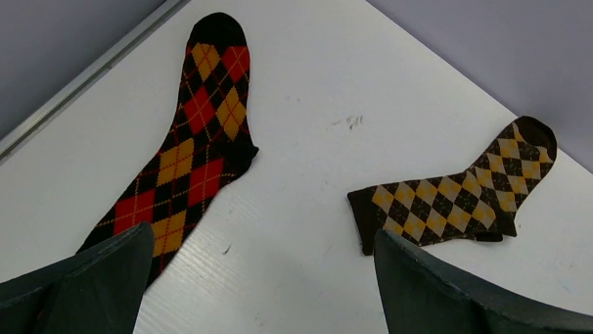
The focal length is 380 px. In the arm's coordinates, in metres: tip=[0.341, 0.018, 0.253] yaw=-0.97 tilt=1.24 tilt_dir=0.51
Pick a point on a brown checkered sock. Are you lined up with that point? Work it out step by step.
Brown checkered sock: pixel (474, 203)
Spot straight below the gripper: (209, 290)
Offset right in the picture ≈ 0.299 m
Offset up in the picture ≈ 0.107 m
Picture right, in the arm's axes = (cos(yaw), sin(yaw)) = (cos(-0.97), sin(-0.97)) = (0.565, -0.825)
Picture up, in the arm's axes = (-sin(yaw), cos(yaw)) = (0.825, 0.565)
Move = offset right × picture right + offset up × picture up = 0.299 × (0.565, -0.825) + 0.107 × (0.825, 0.565) = (0.257, -0.186) m
Target = tip + move = (0.341, 0.018) + (0.257, -0.186) = (0.598, -0.168) m
Distance to move = √(0.257² + (-0.186)²) = 0.317 m
Lined up (within 0.02 m)? 0.317 ≥ 0.02, so no
